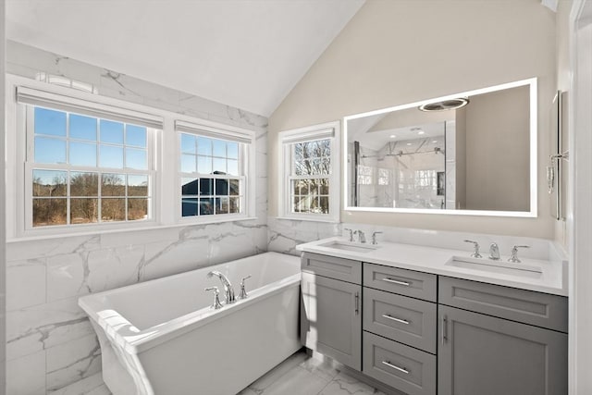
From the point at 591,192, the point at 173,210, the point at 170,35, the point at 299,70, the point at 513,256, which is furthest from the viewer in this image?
the point at 299,70

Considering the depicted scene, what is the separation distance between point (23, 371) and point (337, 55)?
12.1 feet

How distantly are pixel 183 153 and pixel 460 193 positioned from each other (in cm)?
262

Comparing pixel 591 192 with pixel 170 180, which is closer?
pixel 591 192

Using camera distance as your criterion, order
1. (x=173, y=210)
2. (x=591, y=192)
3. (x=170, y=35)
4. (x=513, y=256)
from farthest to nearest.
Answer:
(x=173, y=210) → (x=170, y=35) → (x=513, y=256) → (x=591, y=192)

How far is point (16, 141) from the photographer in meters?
1.94

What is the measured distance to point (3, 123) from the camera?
1.51 feet

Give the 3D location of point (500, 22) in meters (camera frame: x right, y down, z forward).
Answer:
(1.49, -1.27, 2.08)

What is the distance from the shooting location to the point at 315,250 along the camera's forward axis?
237 cm

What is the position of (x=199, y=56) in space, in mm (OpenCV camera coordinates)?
(-893, -1298, 2635)

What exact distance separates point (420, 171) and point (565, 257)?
1193 millimetres

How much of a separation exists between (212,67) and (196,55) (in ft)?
0.66

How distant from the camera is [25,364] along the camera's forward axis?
1938mm

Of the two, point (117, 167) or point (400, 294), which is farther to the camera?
point (117, 167)

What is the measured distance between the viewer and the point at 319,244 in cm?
263

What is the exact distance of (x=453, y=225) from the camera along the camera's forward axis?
2.30 m

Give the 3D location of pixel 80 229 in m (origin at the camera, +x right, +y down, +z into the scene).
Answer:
(-1.69, 0.25, 2.24)

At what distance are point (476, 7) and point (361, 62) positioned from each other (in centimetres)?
99

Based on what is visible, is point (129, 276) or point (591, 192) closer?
point (591, 192)

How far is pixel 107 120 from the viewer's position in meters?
2.45

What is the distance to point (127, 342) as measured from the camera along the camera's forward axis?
59.3 inches

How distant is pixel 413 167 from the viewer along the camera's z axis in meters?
2.51

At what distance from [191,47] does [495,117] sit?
2.56 metres
